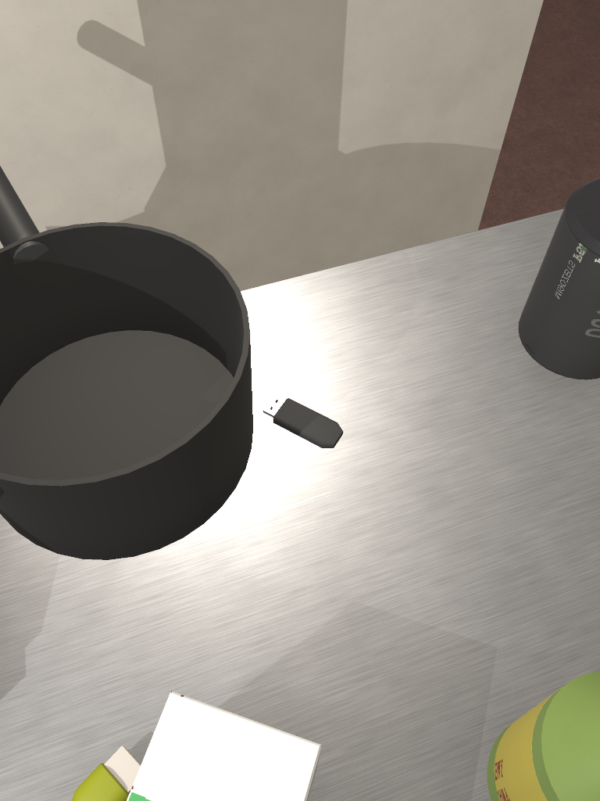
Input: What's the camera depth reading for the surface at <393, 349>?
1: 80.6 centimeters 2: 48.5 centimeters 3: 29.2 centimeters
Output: 2: 48.5 centimeters
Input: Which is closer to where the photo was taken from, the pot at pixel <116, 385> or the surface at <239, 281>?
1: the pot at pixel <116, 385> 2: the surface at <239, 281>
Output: 1: the pot at pixel <116, 385>
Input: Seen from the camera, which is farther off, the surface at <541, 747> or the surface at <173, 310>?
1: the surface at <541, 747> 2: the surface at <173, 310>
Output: 2: the surface at <173, 310>
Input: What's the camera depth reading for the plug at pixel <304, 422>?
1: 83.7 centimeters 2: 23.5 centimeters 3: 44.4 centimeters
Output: 3: 44.4 centimeters
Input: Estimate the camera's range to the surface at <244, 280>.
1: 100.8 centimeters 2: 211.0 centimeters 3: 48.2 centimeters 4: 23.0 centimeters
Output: 1: 100.8 centimeters
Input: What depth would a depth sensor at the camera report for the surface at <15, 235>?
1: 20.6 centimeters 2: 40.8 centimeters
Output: 2: 40.8 centimeters
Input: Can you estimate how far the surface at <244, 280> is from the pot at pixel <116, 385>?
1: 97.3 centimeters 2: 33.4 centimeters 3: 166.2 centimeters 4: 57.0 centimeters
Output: 4: 57.0 centimeters
